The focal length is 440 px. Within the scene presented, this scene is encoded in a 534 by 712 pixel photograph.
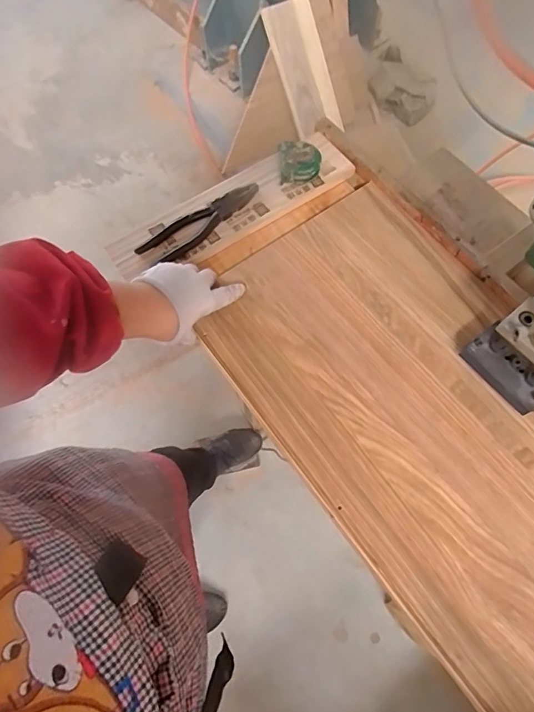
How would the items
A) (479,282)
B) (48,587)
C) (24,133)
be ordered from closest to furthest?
1. (48,587)
2. (479,282)
3. (24,133)

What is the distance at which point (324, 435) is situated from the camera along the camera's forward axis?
1.649 ft

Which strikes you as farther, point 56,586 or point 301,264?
point 301,264

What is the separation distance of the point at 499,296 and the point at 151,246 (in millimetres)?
451

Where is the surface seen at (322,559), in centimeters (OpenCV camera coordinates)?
(15.0, 54.9, 119.2)

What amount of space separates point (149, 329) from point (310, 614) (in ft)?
3.332

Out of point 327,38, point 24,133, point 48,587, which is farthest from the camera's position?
point 24,133

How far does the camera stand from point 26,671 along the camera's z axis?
0.201m

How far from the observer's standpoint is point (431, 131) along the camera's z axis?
1351 mm

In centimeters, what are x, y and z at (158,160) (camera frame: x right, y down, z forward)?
(-37.0, -66.5, 150.7)

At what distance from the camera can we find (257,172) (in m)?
0.637

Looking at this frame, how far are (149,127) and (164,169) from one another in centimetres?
14.4

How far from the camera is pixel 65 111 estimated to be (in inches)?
59.51

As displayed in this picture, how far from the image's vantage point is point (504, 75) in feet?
4.102

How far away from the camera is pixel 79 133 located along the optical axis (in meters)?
1.512

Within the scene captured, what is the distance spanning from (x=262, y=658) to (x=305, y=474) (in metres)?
0.893

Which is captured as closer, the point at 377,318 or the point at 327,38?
the point at 377,318

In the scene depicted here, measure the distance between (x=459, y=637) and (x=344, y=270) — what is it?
1.382 ft

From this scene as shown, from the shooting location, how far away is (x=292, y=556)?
1.197 meters

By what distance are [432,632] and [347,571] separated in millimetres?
818

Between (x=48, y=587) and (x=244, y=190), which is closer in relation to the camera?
(x=48, y=587)

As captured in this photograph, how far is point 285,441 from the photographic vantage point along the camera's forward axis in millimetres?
503

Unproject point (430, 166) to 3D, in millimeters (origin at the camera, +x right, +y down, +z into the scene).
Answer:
(294, -341, 795)
